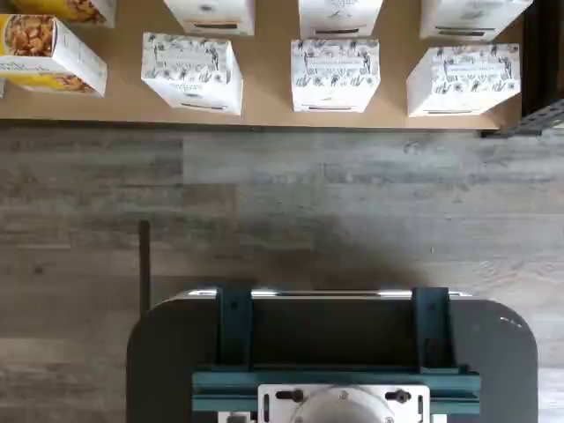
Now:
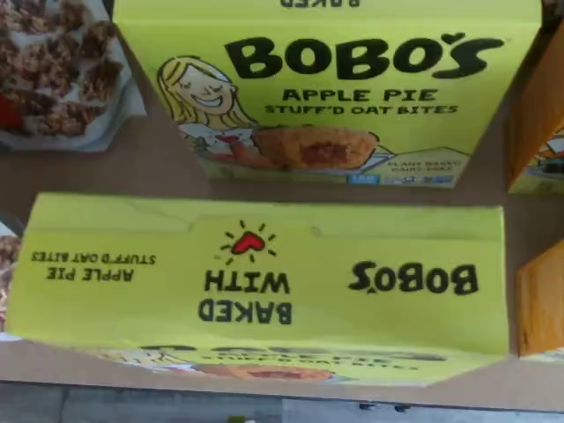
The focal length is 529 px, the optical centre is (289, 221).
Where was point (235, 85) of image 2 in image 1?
out of view
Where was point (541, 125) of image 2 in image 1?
out of view
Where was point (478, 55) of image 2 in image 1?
out of view
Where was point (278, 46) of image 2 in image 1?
out of view
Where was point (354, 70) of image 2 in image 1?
out of view
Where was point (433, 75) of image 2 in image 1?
out of view
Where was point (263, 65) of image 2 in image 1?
out of view
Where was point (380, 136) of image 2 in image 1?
out of view
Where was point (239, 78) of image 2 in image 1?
out of view
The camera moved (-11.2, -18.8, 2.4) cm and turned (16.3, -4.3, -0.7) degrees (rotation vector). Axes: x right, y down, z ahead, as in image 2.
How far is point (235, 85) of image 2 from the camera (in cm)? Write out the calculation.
In image 1: out of view, so can't triangulate
Depth by eye ≈ 22.9 cm
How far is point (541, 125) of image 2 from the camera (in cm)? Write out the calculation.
In image 1: out of view, so can't triangulate
Depth by eye ≈ 26.7 cm
